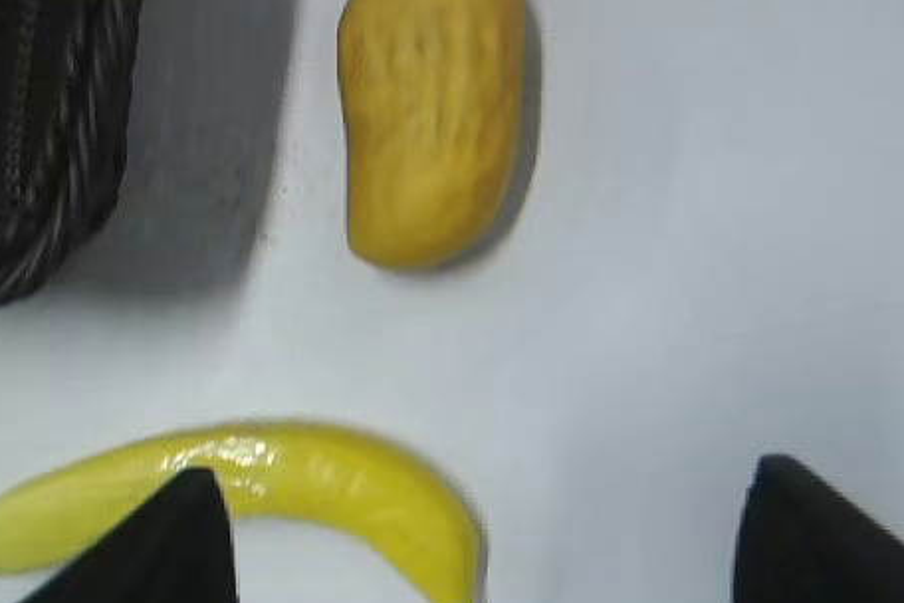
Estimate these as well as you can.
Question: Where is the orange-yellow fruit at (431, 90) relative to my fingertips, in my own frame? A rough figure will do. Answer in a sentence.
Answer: Move 0.01 metres left, 0.02 metres up and 0.19 metres forward.

